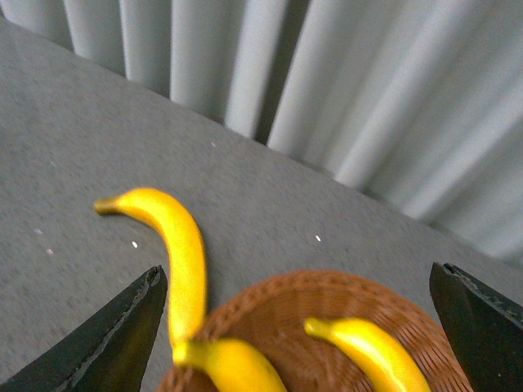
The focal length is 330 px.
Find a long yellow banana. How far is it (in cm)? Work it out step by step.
Location: (237, 367)
Edges: (177, 365), (270, 365)
Apparent size = 270 − 177 = 93 px
True size ≈ 6.4 cm
Distance = focal length × true size / apparent size = 330 × 6.4 / 93 = 22.7 cm
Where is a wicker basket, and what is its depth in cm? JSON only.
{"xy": [265, 314], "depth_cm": 27.7}
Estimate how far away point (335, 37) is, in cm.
36.9
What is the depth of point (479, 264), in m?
0.441
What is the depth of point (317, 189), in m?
0.459
